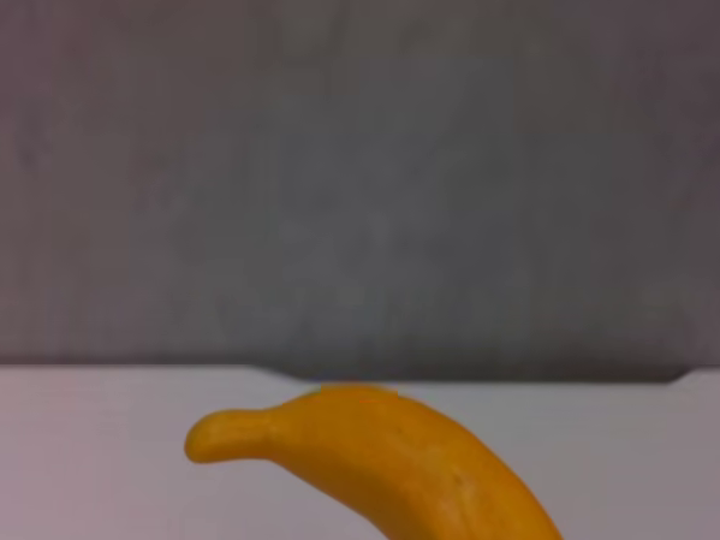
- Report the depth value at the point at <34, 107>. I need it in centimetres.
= 44.5
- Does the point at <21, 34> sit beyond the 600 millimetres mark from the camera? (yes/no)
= no
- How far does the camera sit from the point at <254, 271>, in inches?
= 20.4
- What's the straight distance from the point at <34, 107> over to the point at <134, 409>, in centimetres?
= 19.9
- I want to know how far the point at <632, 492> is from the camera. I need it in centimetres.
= 47.1
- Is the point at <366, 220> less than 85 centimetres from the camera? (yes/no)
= yes
